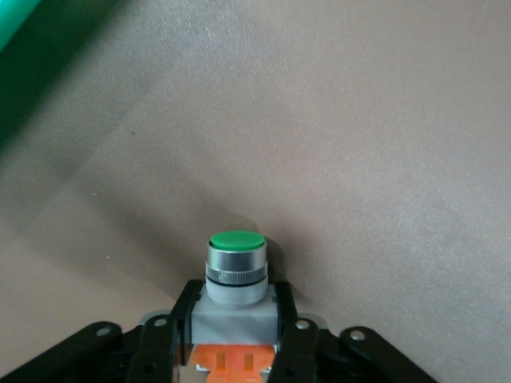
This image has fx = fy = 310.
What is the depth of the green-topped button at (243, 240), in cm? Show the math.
Physical span ≈ 2.4 cm
Edges: (210, 240), (264, 240)
Span in pixels = 264 − 210 = 54 px
Distance from the camera = focal length × physical span / span in pixels = 310 × 2.4 / 54 = 13.8 cm
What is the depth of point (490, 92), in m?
0.128
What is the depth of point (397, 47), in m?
0.128
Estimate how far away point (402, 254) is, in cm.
14.4
